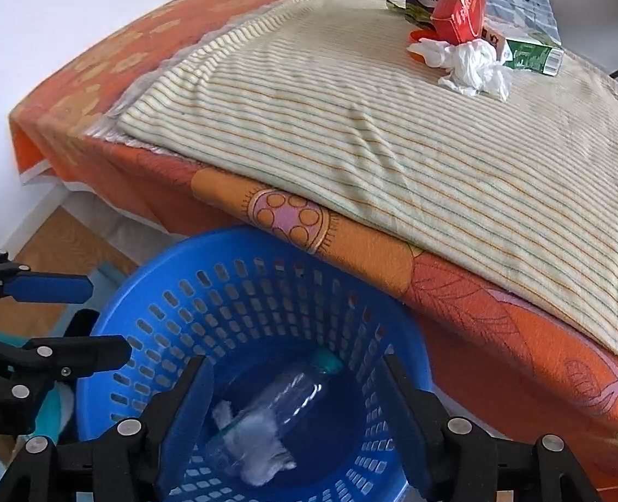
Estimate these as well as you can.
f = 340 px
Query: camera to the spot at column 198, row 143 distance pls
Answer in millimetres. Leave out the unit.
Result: 240
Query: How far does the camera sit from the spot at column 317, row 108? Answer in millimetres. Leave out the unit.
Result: 248
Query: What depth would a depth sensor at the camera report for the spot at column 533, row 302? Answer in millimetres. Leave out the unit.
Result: 155
